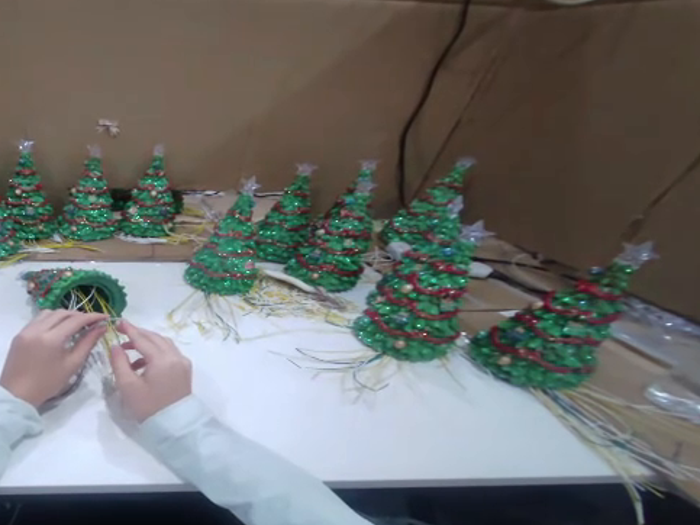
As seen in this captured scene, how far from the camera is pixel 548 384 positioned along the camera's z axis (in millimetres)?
608

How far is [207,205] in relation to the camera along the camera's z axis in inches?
40.02

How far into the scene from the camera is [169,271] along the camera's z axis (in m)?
0.661

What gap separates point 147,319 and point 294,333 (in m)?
0.177

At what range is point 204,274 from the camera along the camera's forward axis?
60.8 cm

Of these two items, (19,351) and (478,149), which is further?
(478,149)

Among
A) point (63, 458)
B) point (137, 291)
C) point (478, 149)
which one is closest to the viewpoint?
point (63, 458)

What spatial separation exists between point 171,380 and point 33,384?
114mm

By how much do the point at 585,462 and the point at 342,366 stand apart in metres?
0.206

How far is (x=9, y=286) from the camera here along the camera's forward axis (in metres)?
0.480

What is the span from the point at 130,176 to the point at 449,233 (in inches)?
18.76

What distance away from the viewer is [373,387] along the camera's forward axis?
0.522m

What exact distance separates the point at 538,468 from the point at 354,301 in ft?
0.986

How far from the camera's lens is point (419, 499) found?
1034mm

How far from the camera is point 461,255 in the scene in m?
0.566

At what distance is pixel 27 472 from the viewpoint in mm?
268

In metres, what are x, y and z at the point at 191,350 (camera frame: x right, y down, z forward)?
(-0.156, 0.126, 0.484)

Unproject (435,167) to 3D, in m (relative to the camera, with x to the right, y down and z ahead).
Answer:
(0.130, -0.227, 1.019)

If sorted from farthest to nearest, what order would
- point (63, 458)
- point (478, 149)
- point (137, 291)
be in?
point (478, 149) > point (137, 291) > point (63, 458)

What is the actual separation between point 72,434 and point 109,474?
2.14 inches

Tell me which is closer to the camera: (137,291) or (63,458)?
(63,458)

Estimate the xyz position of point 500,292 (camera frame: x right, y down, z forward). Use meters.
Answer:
(0.192, 0.060, 0.844)
